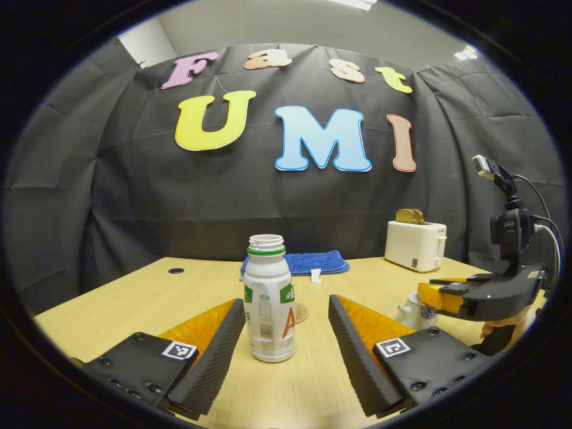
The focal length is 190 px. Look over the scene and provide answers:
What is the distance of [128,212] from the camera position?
64.7 cm

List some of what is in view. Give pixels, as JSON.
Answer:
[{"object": "uncapped water bottle", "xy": [269, 298]}]

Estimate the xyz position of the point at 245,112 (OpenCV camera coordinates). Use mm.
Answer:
(-166, -483, 681)

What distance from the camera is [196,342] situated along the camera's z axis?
73mm

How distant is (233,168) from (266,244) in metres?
0.561

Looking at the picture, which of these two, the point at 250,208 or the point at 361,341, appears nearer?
the point at 361,341

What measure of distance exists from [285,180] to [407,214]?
477 mm

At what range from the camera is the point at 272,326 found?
18.5 centimetres

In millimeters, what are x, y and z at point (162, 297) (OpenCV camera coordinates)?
(-307, 231, 358)

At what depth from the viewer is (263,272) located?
0.618 ft

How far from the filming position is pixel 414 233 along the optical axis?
524mm

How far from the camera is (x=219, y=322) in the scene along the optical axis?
101mm

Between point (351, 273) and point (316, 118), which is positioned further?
point (316, 118)

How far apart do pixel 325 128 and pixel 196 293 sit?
0.786m

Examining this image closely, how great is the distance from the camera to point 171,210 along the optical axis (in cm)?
65.9

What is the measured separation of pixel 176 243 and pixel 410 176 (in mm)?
1050

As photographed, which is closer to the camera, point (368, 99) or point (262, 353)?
point (262, 353)

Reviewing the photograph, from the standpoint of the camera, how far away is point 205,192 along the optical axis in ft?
2.189
